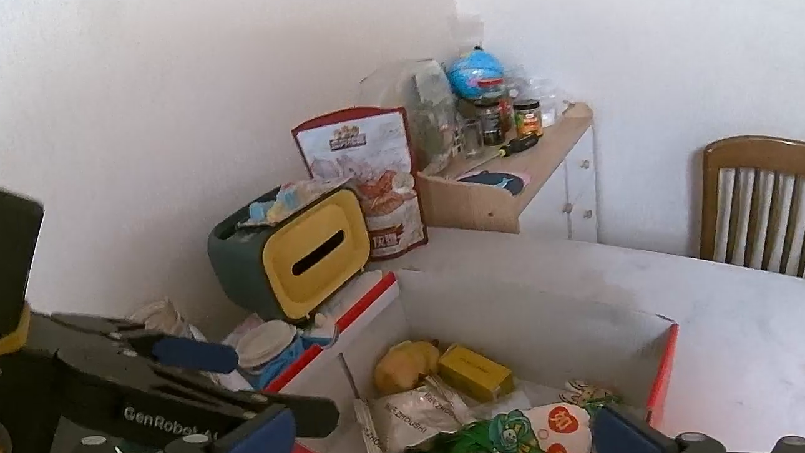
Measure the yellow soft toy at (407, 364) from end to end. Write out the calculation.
Actual size ≈ 7.0 cm
Edges: (374, 381), (437, 350)
Apparent size = √((437 - 374)² + (381 - 350)²) = 70 px
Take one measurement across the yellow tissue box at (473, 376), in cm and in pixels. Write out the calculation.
Actual size ≈ 4.0 cm
Edges: (466, 393), (484, 356)
Apparent size = √((484 - 466)² + (393 - 356)²) = 41 px
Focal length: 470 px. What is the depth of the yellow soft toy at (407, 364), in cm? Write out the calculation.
Depth = focal length × actual size / apparent size = 470 × 7.0 / 70 = 47.0 cm
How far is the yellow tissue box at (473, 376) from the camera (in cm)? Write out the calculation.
Depth = focal length × actual size / apparent size = 470 × 4.0 / 41 = 45.9 cm
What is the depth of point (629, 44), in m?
0.964
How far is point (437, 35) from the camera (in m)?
1.045
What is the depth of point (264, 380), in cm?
50.3
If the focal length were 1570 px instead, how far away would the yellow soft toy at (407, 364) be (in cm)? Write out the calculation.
Depth = focal length × actual size / apparent size = 1570 × 7.0 / 70 = 157.0 cm
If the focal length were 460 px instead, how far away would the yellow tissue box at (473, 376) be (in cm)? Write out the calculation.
Depth = focal length × actual size / apparent size = 460 × 4.0 / 41 = 44.9 cm
